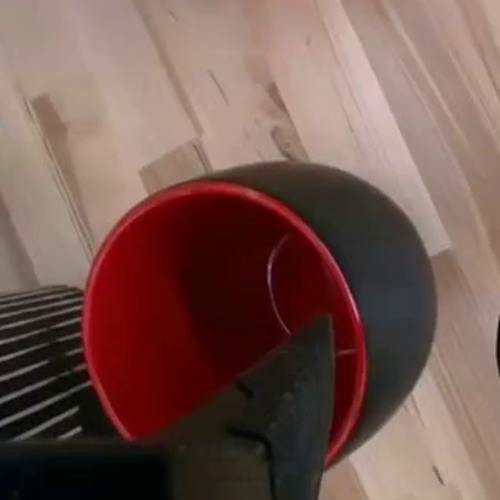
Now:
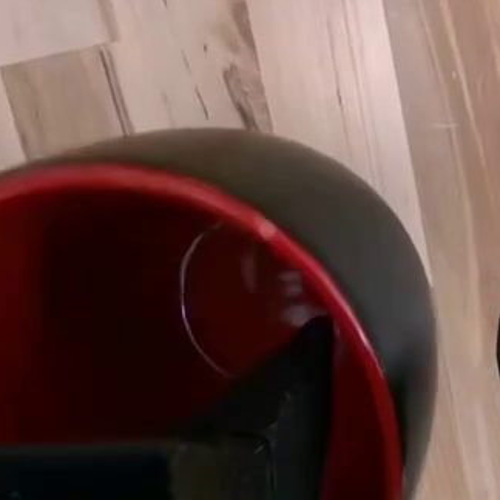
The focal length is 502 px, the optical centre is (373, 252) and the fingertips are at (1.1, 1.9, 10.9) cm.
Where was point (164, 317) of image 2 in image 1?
[261, 315]
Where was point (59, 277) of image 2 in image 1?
[187, 277]
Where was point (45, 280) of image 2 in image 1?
[179, 279]
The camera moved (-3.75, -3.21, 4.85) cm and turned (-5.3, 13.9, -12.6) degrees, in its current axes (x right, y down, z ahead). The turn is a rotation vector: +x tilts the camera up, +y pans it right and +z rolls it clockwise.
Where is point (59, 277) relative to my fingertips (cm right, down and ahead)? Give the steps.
Same point in image 1: (187, 277)
Lens distortion: small
Corrected for the turn = (187, 277) rotated by (5.3, -13.9, 12.6) degrees = (36, 169)
Shift in y = 169 - 277 = -108 px
Pixels from centre = 169 - 252 = -83 px
Depth = (focal length · move down - pixels from centre · move ahead) / shift = (502 · (-3.21) - (-83) · 4.85) / (-108) = (-1611.42 - (-402.55)) / (-108) = -1208.87 / (-108) = 11.2 cm
Right of the camera = (x - centre x) · depth / focal length = (59 - 373) · 11.2 / 502 = -7.0 cm
Down from the camera = (y - centre y) · depth / focal length = (277 - 252) · 11.2 / 502 = 0.6 cm
Offset = (right, down, depth) - fingertips = (-7.0, 0.6, 11.2) - (1.1, 1.9, 10.9) = (-8.1, -1.3, 0.3) cm
Is that point where the fingertips would close? no
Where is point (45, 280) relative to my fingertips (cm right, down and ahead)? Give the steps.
Same point in image 1: (179, 279)
Lens distortion: small
Corrected for the turn = (179, 279) rotated by (5.3, -13.9, 12.6) degrees = (25, 169)
Shift in y = 169 - 280 = -111 px
Pixels from centre = 169 - 252 = -83 px
Depth = (focal length · move down - pixels from centre · move ahead) / shift = (502 · (-3.21) - (-83) · 4.85) / (-111) = (-1611.42 - (-402.55)) / (-111) = -1208.87 / (-111) = 10.9 cm
Right of the camera = (x - centre x) · depth / focal length = (45 - 373) · 10.9 / 502 = -7.1 cm
Down from the camera = (y - centre y) · depth / focal length = (280 - 252) · 10.9 / 502 = 0.6 cm
Offset = (right, down, depth) - fingertips = (-7.1, 0.6, 10.9) - (1.1, 1.9, 10.9) = (-8.2, -1.3, 0.0) cm
Is that point where the fingertips would close? no
